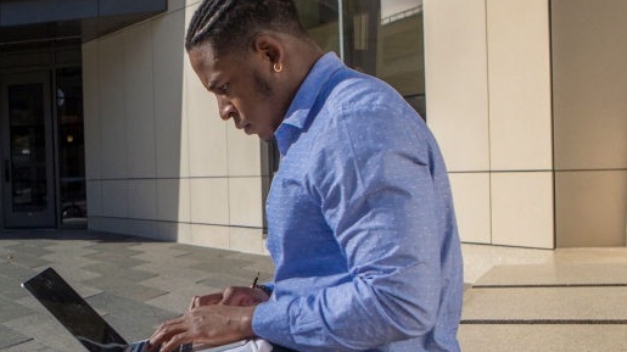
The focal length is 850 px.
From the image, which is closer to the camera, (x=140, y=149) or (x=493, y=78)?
(x=493, y=78)

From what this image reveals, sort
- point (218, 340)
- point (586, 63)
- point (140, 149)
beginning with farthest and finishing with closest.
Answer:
1. point (140, 149)
2. point (586, 63)
3. point (218, 340)

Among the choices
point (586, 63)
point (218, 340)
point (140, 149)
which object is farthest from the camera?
point (140, 149)

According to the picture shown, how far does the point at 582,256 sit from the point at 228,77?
5.53m

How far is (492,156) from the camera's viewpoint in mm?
7726

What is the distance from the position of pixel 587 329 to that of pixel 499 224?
4.10m

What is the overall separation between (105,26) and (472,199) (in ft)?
22.7

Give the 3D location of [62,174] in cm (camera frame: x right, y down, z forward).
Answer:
(-422, -2, 1395)

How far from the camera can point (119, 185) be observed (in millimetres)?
12935

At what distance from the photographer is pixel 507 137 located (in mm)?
7594

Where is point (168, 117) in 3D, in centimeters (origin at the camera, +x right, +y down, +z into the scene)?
(-203, -82, 1173)

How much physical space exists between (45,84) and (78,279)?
22.0 feet

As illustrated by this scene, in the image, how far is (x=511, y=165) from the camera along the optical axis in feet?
24.8

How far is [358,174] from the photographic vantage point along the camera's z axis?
1610mm

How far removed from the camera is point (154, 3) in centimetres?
1164

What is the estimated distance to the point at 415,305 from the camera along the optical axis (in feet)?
5.25

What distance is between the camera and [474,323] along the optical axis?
154 inches

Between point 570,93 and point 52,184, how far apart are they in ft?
30.7

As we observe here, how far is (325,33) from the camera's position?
988 centimetres

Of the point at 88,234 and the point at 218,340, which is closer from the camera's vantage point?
the point at 218,340

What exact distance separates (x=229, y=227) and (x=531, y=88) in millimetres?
4754

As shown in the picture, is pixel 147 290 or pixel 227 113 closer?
pixel 227 113

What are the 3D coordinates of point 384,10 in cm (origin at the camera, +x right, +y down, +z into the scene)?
(72, -173, 900)
